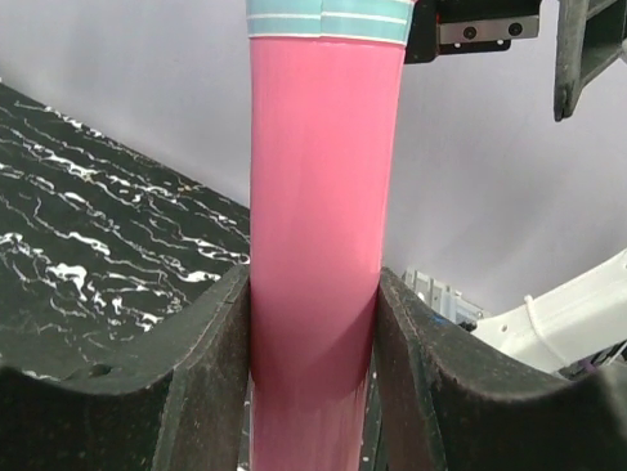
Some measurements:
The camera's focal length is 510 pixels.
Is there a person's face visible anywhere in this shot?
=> No, there isn't.
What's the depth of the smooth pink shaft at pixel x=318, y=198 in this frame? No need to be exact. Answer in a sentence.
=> The distance from the camera to the smooth pink shaft at pixel x=318, y=198 is 11 cm.
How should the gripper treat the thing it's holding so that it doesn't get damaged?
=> Hold it with a gentle but steady squeeze, so it neither slips nor gets crushed.
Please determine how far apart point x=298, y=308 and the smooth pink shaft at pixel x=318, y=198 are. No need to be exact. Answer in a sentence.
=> The straight-line distance between point x=298, y=308 and the smooth pink shaft at pixel x=318, y=198 is 3 cm.
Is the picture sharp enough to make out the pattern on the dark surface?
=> Yes, the white veins on the dark surface are clear enough to make out.
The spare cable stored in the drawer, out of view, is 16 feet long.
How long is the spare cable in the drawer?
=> 16 feet
